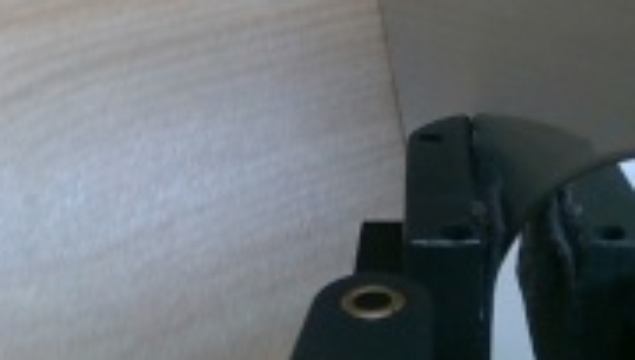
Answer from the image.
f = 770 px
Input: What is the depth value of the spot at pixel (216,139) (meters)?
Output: 0.147 m
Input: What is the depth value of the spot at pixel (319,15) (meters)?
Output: 0.159 m
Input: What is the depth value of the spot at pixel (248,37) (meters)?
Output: 0.155 m
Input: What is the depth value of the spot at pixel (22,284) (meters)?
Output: 0.135 m
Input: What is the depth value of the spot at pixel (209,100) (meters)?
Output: 0.150 m
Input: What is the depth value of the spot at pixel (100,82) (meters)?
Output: 0.149 m
